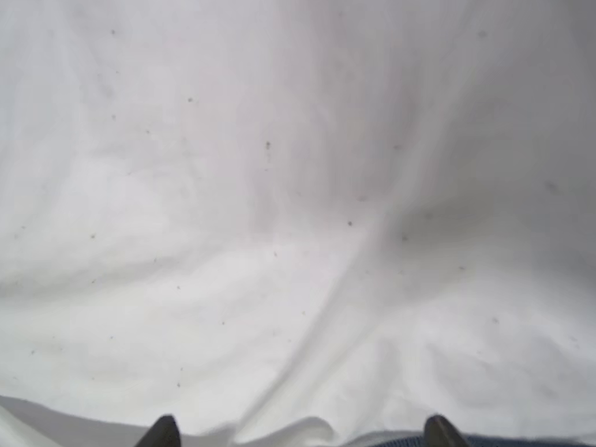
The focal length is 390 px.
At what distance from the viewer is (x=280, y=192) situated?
16.6cm

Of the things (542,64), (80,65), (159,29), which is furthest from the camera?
(80,65)

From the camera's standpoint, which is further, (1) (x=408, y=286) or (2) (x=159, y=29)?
(2) (x=159, y=29)

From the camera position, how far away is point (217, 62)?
0.166 m

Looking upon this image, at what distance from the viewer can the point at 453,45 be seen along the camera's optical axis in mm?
133

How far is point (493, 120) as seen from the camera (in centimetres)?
13.2

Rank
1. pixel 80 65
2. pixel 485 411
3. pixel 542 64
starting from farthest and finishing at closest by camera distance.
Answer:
pixel 80 65, pixel 485 411, pixel 542 64

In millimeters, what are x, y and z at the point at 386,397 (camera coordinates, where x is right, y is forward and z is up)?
(38, 166, -69)

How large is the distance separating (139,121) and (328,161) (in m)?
0.096

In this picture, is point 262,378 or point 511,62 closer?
point 511,62

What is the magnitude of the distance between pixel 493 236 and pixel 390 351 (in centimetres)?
6.0

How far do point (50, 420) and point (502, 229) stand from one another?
0.290 m

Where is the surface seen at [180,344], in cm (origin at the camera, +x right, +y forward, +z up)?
(-6.0, 20.3, -5.8)

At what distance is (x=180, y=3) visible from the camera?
168mm

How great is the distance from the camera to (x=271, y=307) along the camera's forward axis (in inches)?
7.01

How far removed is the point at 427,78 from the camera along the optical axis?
5.41 inches

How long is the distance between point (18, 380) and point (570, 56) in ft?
1.127

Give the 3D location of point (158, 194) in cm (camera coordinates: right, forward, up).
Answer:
(-6.7, 18.9, 1.3)

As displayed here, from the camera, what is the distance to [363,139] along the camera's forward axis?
0.150 metres

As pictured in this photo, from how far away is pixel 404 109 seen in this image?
0.468ft

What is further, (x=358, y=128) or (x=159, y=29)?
(x=159, y=29)

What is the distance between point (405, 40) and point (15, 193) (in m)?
0.229

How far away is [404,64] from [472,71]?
0.92 inches
